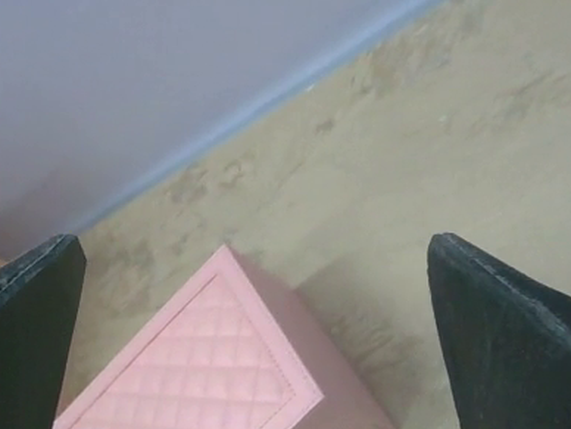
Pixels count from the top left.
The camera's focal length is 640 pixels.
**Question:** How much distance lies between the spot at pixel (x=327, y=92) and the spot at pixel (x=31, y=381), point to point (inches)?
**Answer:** Straight line: 25 in.

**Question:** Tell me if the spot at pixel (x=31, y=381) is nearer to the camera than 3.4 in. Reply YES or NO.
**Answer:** NO.

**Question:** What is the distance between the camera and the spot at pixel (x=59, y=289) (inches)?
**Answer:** 5 in, roughly.

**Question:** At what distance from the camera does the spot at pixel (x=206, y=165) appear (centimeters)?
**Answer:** Roughly 78 cm from the viewpoint.

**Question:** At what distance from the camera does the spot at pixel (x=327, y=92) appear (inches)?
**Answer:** About 28 in.

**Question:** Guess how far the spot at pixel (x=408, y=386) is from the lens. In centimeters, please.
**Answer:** It's roughly 50 cm from the lens.

